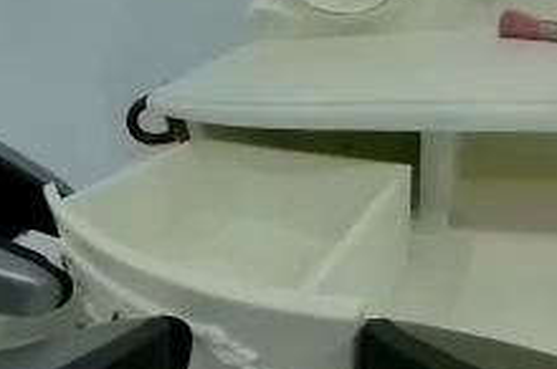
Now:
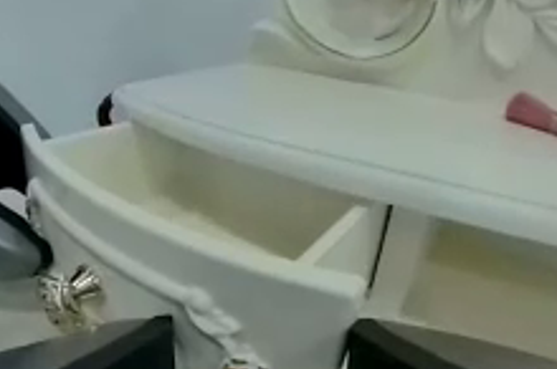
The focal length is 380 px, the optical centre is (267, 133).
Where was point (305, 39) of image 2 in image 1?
[301, 8]
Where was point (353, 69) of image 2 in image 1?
[352, 24]
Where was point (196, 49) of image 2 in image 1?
[199, 42]
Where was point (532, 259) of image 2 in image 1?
[553, 154]
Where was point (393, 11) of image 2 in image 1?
out of view
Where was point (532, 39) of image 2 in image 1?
out of view
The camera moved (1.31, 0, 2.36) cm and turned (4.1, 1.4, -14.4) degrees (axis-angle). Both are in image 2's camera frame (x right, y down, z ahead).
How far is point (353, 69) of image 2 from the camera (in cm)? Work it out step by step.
Same point in image 1: (352, 24)
Lens distortion: small
Corrected for the turn = (352, 24) rotated by (-4.1, -1.4, 14.4) degrees = (362, 76)
Parallax in x = 362 - 353 = 9 px, too small to triangulate
Depth ≈ 25.5 cm
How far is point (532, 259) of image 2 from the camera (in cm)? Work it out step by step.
Same point in image 1: (553, 154)
Lens distortion: too large to triangulate
Depth ≈ 20.0 cm
